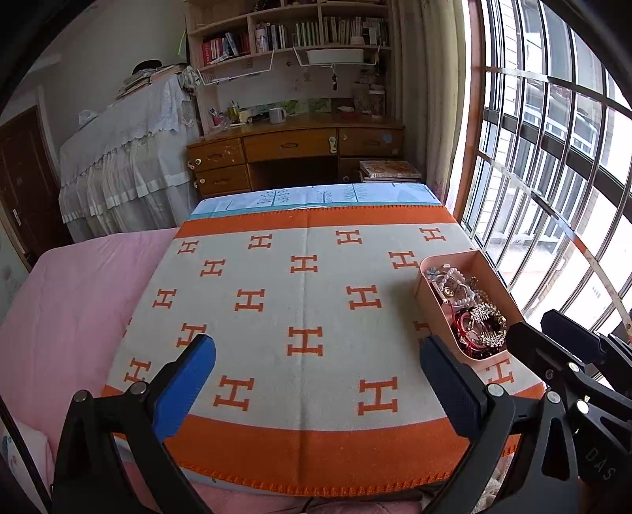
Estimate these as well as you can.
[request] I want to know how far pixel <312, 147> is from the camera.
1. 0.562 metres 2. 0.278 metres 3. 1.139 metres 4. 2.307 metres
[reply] 3
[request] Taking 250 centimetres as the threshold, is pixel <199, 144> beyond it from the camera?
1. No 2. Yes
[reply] 1
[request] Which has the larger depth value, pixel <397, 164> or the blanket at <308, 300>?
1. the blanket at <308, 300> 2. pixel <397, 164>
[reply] 2
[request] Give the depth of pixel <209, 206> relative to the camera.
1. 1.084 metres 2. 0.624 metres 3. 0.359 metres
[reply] 2
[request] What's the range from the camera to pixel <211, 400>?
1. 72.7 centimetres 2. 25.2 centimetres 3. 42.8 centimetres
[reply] 2
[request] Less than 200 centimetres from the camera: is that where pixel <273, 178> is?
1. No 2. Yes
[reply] 2
